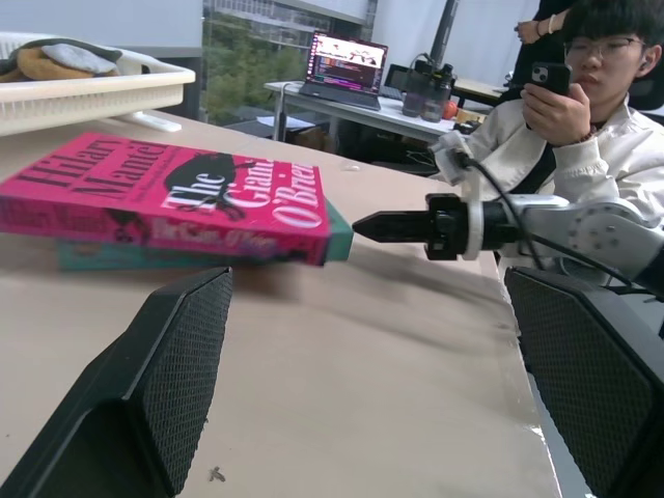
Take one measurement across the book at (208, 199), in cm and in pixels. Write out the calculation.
True size ≈ 22.9 cm
Endpoints: (9, 178), (325, 212)
Size in pixels = sqrt((325 - 9)^2 + (212 - 178)^2) = 318 px
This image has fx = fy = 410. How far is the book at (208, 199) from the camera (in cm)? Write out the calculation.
Depth = focal length * true size / size in pixels = 410 * 22.9 / 318 = 29.5 cm
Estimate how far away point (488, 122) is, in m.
1.08
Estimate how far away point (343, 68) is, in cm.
160.0
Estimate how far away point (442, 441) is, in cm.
23.7
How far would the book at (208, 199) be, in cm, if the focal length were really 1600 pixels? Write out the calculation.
Depth = focal length * true size / size in pixels = 1600 * 22.9 / 318 = 115.2 cm
